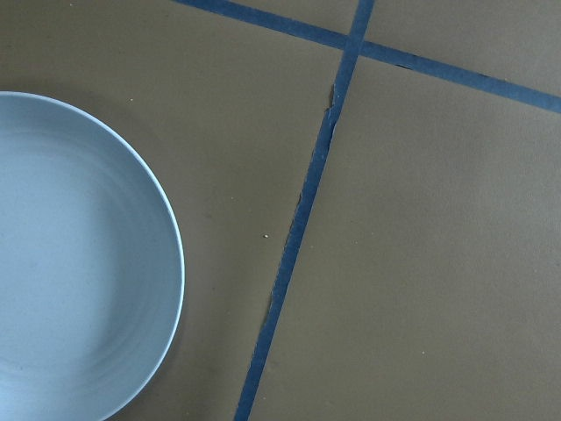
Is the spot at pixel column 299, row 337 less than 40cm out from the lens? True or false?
True
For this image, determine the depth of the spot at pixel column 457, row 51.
Roughly 27.1cm
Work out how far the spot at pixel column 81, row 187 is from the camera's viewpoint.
Roughly 27.8cm
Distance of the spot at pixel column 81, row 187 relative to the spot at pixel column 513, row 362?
Roughly 32.5cm
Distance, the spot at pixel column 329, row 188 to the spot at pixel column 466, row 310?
Roughly 12.9cm
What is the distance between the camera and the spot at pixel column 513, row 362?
Roughly 28.6cm
